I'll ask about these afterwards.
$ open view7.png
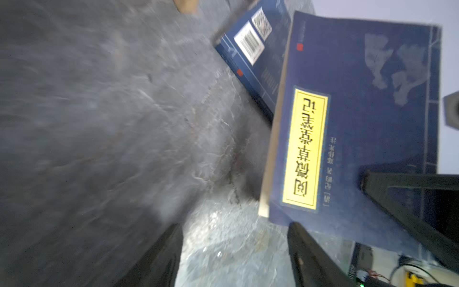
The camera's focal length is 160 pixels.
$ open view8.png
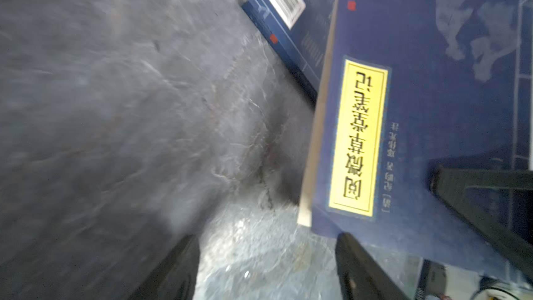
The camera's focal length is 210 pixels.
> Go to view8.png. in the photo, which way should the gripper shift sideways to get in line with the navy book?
right
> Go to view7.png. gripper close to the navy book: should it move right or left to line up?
right
